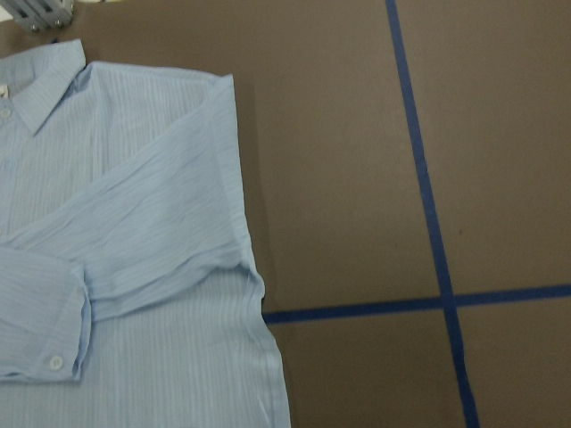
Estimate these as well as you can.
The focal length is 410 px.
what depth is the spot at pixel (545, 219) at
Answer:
The camera's distance to the spot at pixel (545, 219) comes out to 13.4 inches.
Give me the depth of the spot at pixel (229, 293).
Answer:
From the lens, the spot at pixel (229, 293) is about 14.3 inches away.
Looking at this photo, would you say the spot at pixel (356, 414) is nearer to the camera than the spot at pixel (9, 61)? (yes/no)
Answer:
Yes.
